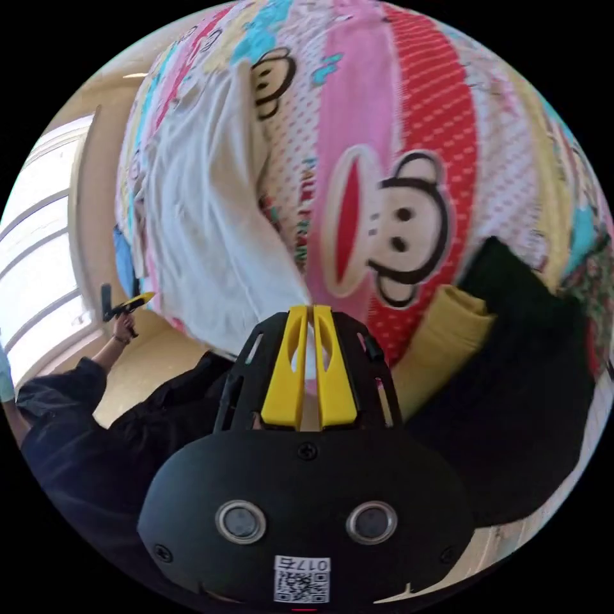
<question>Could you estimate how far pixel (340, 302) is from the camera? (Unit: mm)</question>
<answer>328</answer>
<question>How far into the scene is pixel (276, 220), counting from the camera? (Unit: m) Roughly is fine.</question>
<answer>0.32</answer>
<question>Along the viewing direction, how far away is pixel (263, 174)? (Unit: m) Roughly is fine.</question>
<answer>0.31</answer>
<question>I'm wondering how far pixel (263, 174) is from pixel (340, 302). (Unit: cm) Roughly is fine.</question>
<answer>32</answer>
